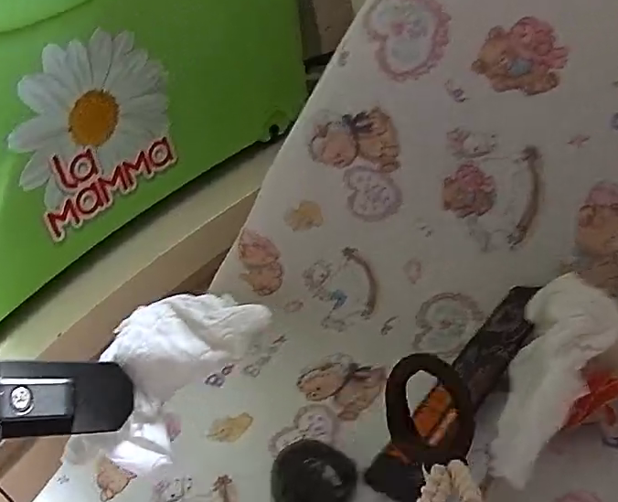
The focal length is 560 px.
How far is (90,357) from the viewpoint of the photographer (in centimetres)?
31.1

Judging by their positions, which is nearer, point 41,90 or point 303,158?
point 303,158

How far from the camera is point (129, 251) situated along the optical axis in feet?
1.194

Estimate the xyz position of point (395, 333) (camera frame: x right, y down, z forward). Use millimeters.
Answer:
(37, 35, 236)

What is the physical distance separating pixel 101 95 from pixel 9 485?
9.26 inches

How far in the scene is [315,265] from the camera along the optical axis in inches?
11.07

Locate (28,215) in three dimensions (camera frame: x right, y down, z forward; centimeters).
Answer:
(-17.7, -3.1, 32.1)

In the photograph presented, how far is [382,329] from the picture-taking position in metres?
0.241

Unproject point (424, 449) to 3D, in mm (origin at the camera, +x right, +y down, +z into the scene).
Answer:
(33, 59, 157)

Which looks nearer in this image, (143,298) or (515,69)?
(515,69)

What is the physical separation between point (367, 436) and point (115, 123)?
10.56 inches

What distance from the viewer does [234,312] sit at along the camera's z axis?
0.541ft

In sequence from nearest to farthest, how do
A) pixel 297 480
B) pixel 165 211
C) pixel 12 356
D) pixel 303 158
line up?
pixel 297 480
pixel 303 158
pixel 12 356
pixel 165 211

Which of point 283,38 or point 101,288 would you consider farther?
point 283,38

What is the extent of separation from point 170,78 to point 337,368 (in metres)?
0.250

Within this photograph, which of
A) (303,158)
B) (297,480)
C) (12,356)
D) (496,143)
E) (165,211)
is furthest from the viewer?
(165,211)

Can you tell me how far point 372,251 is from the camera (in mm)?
260

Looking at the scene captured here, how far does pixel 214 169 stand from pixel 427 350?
0.282 m

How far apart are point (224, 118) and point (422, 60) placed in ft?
0.790

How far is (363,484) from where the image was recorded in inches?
6.75

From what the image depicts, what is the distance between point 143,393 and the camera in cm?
15.5

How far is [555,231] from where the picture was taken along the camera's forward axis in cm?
20.3

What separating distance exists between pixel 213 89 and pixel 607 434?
0.349m
